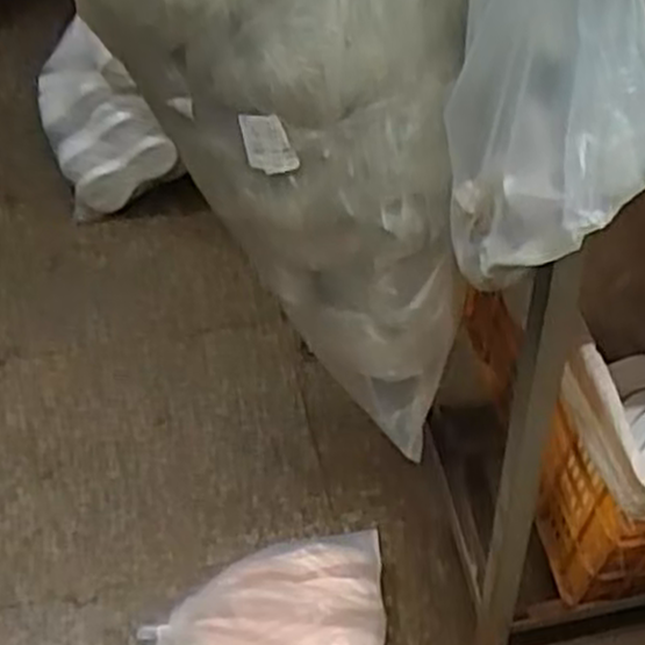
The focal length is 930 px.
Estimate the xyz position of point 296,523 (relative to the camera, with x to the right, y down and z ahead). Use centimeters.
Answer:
(-4.5, 36.3, 169.1)

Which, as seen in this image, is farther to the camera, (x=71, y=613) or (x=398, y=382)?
(x=71, y=613)

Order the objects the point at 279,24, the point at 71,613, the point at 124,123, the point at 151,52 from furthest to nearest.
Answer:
the point at 124,123 → the point at 71,613 → the point at 151,52 → the point at 279,24

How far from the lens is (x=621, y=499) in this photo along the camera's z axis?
3.704ft

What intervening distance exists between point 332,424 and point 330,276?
0.84 m

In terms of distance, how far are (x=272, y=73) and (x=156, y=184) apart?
1.51 metres

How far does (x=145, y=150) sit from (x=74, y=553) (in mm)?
1065

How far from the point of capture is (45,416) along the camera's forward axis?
6.312ft

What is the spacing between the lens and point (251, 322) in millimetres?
2109

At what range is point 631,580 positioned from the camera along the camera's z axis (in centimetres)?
135.8

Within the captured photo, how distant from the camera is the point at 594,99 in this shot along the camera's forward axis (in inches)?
27.87

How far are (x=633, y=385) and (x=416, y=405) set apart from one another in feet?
1.92

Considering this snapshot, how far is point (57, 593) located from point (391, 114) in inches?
42.10

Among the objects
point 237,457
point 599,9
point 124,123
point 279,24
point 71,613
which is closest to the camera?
point 599,9

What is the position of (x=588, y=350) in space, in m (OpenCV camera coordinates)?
(0.341, 0.036, 1.171)

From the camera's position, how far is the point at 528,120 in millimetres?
840

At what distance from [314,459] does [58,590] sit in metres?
0.53

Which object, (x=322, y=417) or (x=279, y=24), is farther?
(x=322, y=417)

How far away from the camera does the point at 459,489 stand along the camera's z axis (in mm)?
1677

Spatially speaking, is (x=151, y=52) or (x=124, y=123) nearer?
(x=151, y=52)

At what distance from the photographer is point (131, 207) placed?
2485 millimetres

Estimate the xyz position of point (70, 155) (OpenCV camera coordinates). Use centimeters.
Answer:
(-62.9, -41.9, 241.1)

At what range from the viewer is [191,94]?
102.9 centimetres
